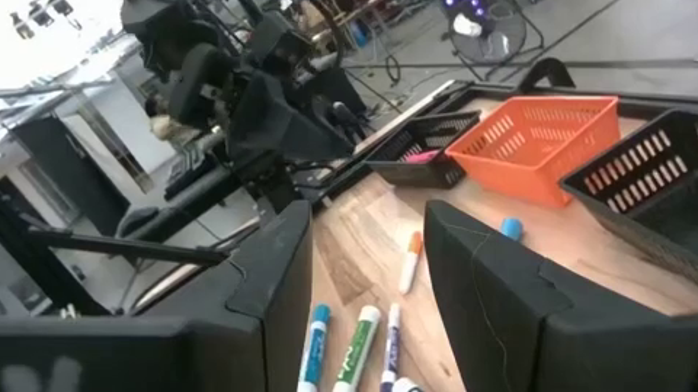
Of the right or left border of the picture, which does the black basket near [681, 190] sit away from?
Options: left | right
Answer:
left
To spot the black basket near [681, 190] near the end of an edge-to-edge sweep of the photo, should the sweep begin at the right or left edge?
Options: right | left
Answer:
left
